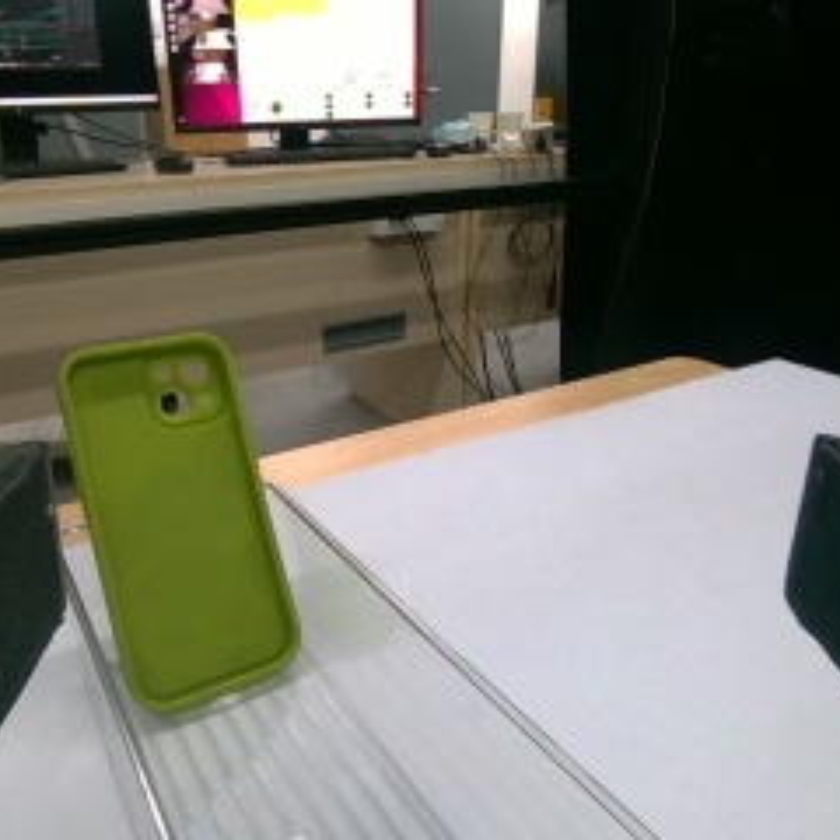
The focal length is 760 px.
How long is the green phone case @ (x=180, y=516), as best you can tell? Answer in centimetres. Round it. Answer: 16 cm
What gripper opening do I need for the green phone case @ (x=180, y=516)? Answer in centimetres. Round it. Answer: 8 cm
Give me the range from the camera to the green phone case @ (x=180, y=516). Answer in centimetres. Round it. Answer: 33 cm
